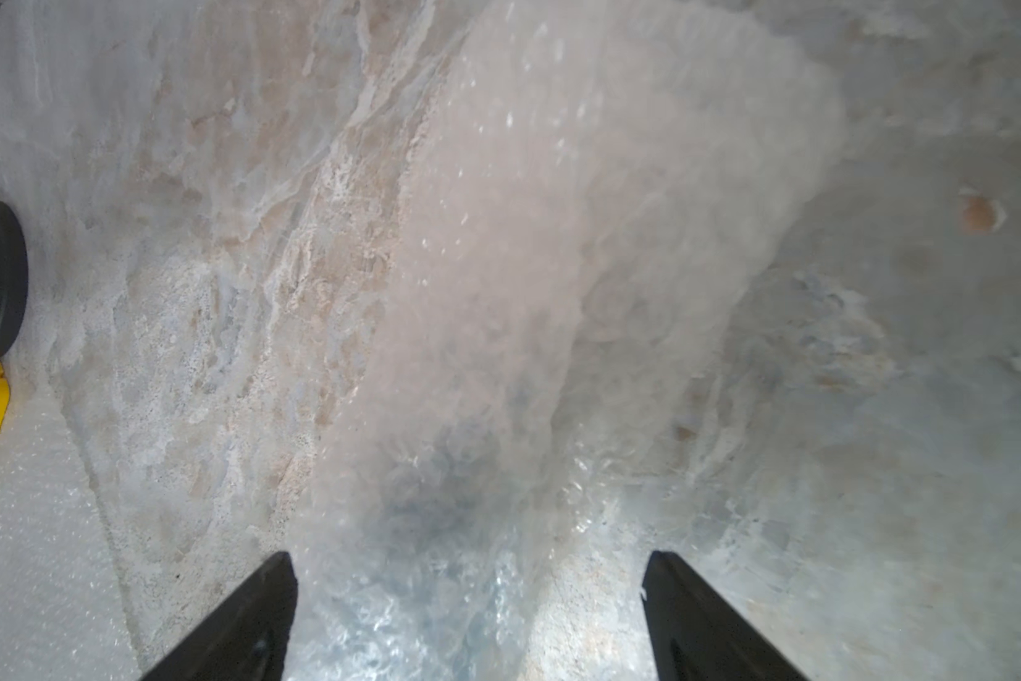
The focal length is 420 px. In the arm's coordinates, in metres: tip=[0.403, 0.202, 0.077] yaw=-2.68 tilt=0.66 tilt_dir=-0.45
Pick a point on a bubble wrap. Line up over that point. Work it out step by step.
Bubble wrap: at (8, 584)
Going straight down, the gripper lands at: (546, 485)
Gap right in the image ≈ -0.415 m
Gap up in the image ≈ -0.125 m
Image right, in the arm's axes = (cos(yaw), sin(yaw)) = (cos(-2.68), sin(-2.68)) = (-0.895, -0.445)
Image up, in the arm's axes = (-sin(yaw), cos(yaw)) = (0.445, -0.895)
Move = gap right * image right + gap up * image up = -0.415 * (-0.895, -0.445) + (-0.125) * (0.445, -0.895) = (0.316, 0.297) m
New position = tip + move = (0.403, 0.202) + (0.316, 0.297) = (0.719, 0.499) m
Distance to move = sqrt(0.316^2 + 0.297^2) = 0.434 m
Lined up before the move (within 0.02 m)? 0.434 >= 0.02, so no
